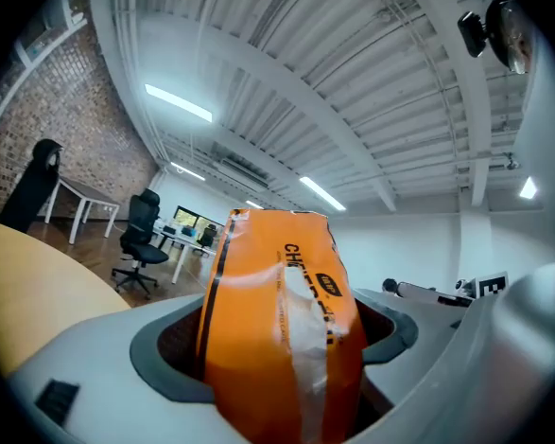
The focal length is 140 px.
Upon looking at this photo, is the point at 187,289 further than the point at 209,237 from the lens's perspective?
No

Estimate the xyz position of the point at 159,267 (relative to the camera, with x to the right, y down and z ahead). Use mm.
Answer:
(-2264, 870, 2267)

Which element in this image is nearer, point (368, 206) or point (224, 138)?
point (224, 138)

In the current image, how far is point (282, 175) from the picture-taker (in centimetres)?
317.4

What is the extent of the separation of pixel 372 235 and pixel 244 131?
3513 millimetres

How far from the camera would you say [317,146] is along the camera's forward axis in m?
2.258

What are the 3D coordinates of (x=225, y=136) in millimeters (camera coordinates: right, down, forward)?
(-1040, -1683, 2530)

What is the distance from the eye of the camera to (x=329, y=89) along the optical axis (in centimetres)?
125.3

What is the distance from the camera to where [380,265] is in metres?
2.524

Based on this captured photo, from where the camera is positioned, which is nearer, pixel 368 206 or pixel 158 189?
pixel 368 206

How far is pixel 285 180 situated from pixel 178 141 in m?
3.356

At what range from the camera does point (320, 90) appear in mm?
1306

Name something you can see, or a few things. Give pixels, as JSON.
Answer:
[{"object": "orange box", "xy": [282, 328]}]

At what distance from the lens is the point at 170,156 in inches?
161.96

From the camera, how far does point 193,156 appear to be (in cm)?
360.7

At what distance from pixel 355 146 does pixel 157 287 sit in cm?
345.4

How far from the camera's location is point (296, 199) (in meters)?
4.825

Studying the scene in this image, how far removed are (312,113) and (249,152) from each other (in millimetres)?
1716
